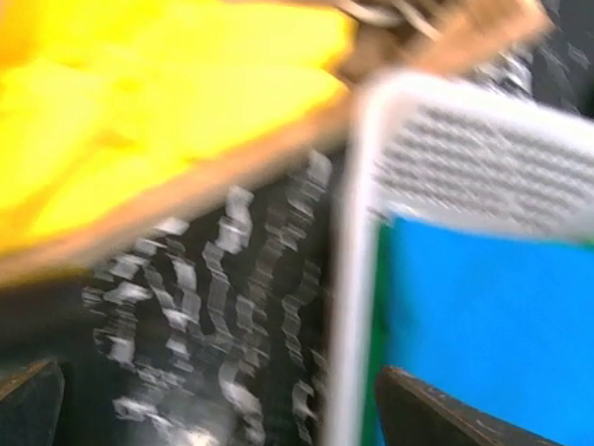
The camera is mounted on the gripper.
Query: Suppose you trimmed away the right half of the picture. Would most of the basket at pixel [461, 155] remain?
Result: no
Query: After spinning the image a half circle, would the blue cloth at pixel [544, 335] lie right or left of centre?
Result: left
